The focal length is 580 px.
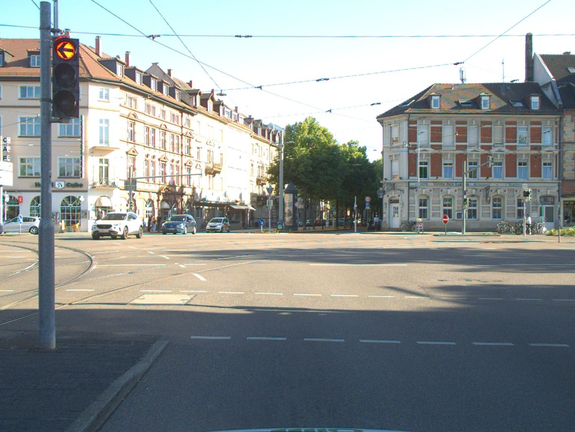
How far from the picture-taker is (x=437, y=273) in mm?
14679

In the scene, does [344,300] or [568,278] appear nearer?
[344,300]

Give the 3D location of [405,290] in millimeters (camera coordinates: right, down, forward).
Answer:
(2367, 1416, 11601)

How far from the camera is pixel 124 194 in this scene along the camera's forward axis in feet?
197

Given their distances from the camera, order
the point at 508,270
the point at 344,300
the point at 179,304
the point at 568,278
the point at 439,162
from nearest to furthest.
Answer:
the point at 179,304 → the point at 344,300 → the point at 568,278 → the point at 508,270 → the point at 439,162

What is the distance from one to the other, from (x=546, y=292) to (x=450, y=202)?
4836 centimetres

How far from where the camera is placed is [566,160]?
58.3 m

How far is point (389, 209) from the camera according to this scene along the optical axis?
196 feet

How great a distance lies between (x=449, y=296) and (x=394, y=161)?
49540mm

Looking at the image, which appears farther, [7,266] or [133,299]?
[7,266]

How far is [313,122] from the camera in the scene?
231 feet

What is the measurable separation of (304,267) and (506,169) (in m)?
47.7

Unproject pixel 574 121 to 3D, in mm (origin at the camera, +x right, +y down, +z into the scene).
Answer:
(28809, -8988, 58274)

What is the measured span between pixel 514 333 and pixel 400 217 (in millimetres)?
51266

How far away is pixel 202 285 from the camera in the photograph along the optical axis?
11.7 meters

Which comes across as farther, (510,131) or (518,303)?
(510,131)

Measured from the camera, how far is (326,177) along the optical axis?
224 feet

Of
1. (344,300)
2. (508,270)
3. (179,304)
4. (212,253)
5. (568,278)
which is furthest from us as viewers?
(212,253)

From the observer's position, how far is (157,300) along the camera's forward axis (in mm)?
9420

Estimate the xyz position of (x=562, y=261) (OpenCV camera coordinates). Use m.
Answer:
(8.68, 1.38, 18.31)

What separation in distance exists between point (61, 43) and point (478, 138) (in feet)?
186

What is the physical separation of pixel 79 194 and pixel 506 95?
44.6 meters

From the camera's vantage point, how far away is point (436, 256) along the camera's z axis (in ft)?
65.2
